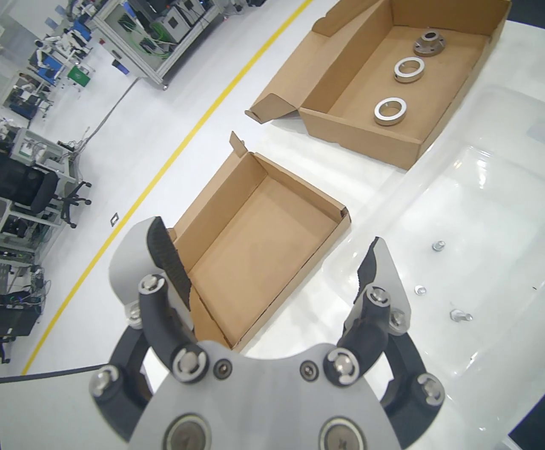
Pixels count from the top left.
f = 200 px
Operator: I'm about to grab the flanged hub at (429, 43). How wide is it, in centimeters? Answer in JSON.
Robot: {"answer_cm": 5.0}
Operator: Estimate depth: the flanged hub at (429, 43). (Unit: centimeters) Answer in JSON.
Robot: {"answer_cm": 33.4}
